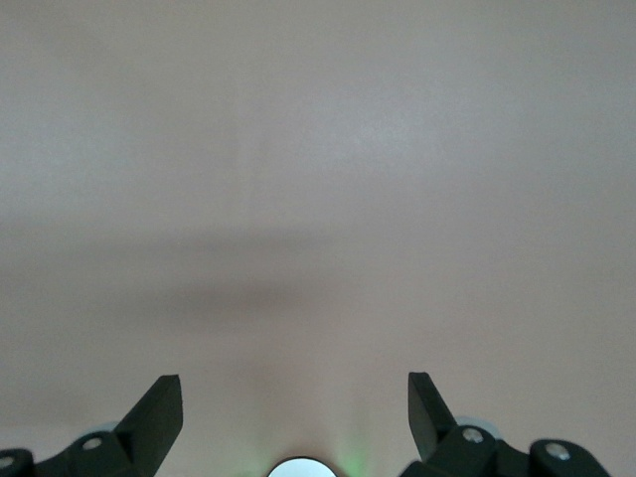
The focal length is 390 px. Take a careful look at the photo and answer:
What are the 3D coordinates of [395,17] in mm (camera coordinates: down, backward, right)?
(-359, -615, 120)

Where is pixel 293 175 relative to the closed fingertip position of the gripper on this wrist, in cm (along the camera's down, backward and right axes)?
(-17.0, -49.5, -3.5)

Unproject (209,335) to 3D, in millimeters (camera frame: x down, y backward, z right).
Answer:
(176, -708, -205)

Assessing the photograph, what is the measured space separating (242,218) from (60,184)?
0.325 metres

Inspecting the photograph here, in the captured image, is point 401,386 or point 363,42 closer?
point 363,42

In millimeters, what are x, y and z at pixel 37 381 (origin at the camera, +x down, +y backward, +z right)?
(270, -728, -541)

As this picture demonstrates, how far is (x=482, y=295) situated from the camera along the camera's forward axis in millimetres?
691

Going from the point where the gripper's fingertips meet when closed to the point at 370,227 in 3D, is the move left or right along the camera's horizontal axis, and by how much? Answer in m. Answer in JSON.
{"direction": "right", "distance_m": 0.097}

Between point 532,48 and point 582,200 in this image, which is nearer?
point 532,48

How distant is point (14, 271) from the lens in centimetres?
69.2

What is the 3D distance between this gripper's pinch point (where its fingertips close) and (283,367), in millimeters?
584

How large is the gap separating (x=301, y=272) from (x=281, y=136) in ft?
0.781

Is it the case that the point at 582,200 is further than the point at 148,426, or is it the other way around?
the point at 582,200

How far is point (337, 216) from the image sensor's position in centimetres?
67.0

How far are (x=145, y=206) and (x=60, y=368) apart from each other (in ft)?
1.184

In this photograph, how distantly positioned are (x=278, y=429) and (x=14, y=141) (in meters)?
0.701

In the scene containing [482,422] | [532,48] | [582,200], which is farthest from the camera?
[482,422]

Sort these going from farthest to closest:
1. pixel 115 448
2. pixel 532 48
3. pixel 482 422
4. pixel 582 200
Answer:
pixel 482 422 → pixel 582 200 → pixel 532 48 → pixel 115 448

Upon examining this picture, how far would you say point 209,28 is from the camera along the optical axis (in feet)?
2.034

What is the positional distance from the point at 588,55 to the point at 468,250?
1.214ft

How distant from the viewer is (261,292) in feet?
2.276

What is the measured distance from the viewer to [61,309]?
703 mm

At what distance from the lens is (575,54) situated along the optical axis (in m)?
0.621

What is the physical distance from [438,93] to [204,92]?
389 mm

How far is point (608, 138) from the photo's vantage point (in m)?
0.642

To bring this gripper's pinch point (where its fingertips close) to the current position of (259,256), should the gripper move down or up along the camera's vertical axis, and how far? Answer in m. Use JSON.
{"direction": "up", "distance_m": 0.030}

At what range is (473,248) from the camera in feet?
2.221
